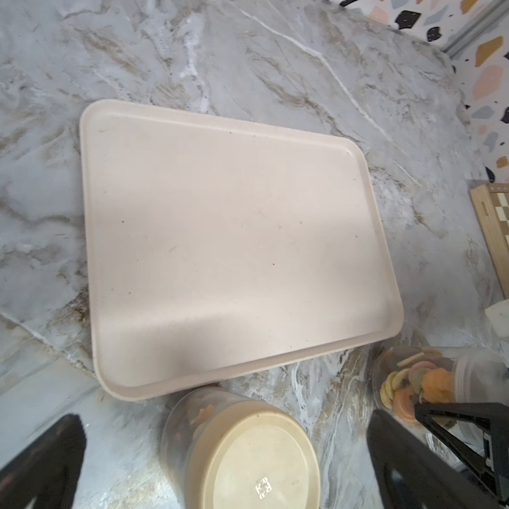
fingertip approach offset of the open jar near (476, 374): 0.130 metres
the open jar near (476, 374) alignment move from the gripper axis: 0.233 metres to the right, 0.116 metres down
